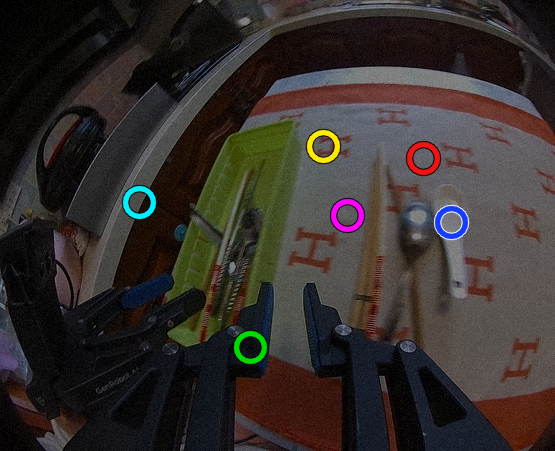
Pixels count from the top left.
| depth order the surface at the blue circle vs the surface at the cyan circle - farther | the surface at the cyan circle |
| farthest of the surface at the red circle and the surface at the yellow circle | the surface at the yellow circle |
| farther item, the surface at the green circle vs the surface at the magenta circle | the surface at the magenta circle |
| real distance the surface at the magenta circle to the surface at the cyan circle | 35 centimeters |
